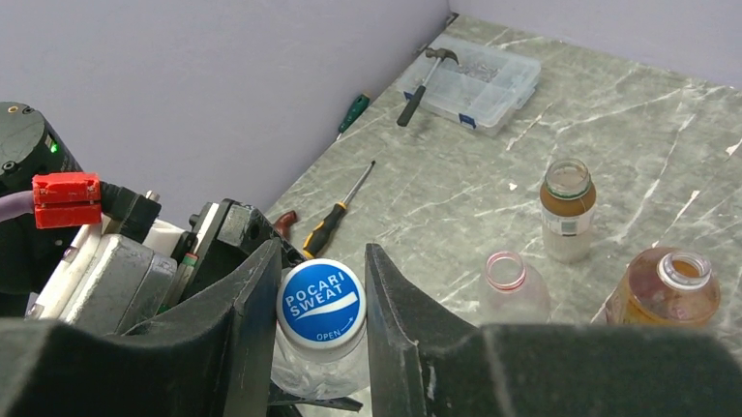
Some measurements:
Direction to move the bottle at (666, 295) so it's aligned with the gripper (right/left, image frame)?
left
Assuming the fingertips can cover 1 cm in a straight line, is the blue-white cap at (321, 296) too far for them to reach? True or false?
true
to bring the blue-white cap at (321, 296) to the bottle, closer to camera or farther from camera?
farther
